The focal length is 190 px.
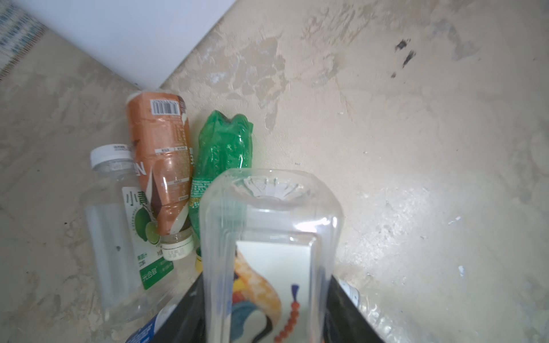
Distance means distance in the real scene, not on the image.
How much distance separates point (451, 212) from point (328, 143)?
15.3 cm

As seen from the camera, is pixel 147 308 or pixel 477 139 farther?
pixel 477 139

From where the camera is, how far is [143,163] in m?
0.186

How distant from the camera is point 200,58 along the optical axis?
25.4cm

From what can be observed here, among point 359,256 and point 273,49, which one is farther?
point 273,49

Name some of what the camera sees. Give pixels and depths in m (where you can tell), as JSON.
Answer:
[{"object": "green bottle", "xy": [222, 155], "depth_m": 0.195}, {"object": "clear square bottle", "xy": [268, 226]}]

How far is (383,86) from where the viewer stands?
23.4 centimetres

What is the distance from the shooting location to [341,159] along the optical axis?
22.8cm

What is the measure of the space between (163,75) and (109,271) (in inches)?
8.24

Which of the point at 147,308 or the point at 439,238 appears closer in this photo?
the point at 147,308

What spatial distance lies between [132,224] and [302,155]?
188mm

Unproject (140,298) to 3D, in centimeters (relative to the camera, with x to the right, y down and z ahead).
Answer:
(-10.7, 10.9, 16.8)

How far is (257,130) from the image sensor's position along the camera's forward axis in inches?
9.40

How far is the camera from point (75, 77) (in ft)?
0.873

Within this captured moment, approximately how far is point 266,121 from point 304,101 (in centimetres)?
5.3

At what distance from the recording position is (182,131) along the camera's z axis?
200mm

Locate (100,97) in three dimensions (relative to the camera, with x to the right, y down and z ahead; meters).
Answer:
(-0.221, -0.086, 0.260)

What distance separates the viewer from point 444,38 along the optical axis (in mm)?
234
